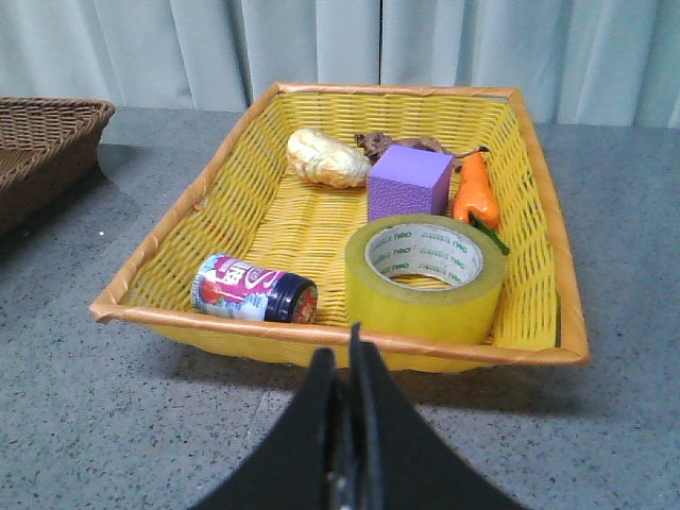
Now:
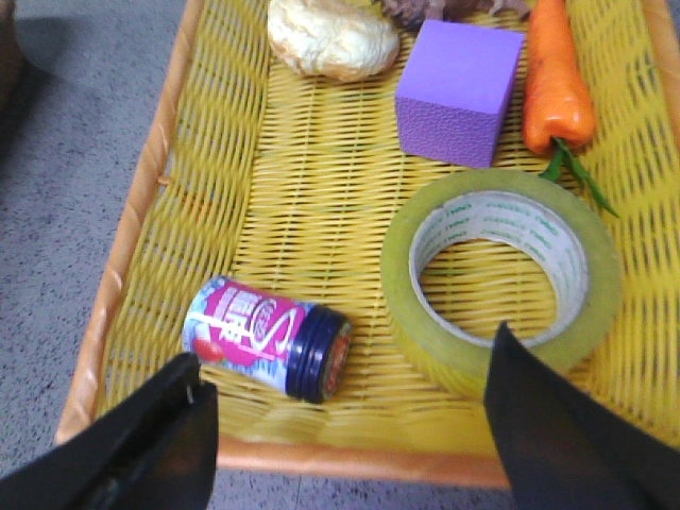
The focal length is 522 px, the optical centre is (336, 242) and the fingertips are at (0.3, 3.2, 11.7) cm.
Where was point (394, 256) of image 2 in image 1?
[355, 246]
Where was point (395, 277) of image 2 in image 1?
[355, 255]
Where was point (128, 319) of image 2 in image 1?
[155, 267]
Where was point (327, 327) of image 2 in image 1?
[299, 281]
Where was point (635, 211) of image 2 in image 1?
[521, 251]
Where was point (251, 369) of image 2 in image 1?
[240, 304]
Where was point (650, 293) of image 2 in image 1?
[528, 287]
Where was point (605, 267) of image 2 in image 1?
[495, 260]
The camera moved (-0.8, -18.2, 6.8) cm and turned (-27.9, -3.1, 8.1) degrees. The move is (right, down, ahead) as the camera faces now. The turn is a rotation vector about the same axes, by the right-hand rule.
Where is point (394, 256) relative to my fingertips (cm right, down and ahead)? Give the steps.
Same point in image 1: (355, 246)
Lens distortion: small
Corrected for the turn = (355, 246) rotated by (27.9, 3.1, -8.1) degrees = (369, -34)
Parallax in y = -34 - 256 = -290 px
Pixels from centre = -34 - 242 = -276 px
Depth = (focal length * move down - pixels from centre * move ahead) / parallax = (522 * (-18.2) - (-276) * 6.8) / (-290) = (-9500.4 - (-1876.8)) / (-290) = -7623.6 / (-290) = 26.3 cm
Right of the camera = (x - centre x) * depth / focal length = (394 - 336) * 26.3 / 522 = 2.9 cm
Down from the camera = (y - centre y) * depth / focal length = (256 - 242) * 26.3 / 522 = 0.7 cm
From the fingertips = (right, down, depth) - fingertips = (2.9, 0.7, 26.3) - (0.3, 3.2, 11.7) = (2.6, -2.5, 14.6) cm
Between the fingers? no
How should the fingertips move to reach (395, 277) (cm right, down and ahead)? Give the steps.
Same point in image 1: (355, 255)
Lens distortion: small
Corrected for the turn = (355, 255) rotated by (27.9, 3.1, -8.1) degrees = (370, -23)
Parallax in y = -23 - 277 = -300 px
Pixels from centre = -23 - 242 = -265 px
Depth = (focal length * move down - pixels from centre * move ahead) / parallax = (522 * (-18.2) - (-265) * 6.8) / (-300) = (-9500.4 - (-1802)) / (-300) = -7698.4 / (-300) = 25.7 cm
Right of the camera = (x - centre x) * depth / focal length = (395 - 336) * 25.7 / 522 = 2.9 cm
Down from the camera = (y - centre y) * depth / focal length = (277 - 242) * 25.7 / 522 = 1.7 cm
From the fingertips = (right, down, depth) - fingertips = (2.9, 1.7, 25.7) - (0.3, 3.2, 11.7) = (2.6, -1.5, 14.0) cm
Between the fingers? no
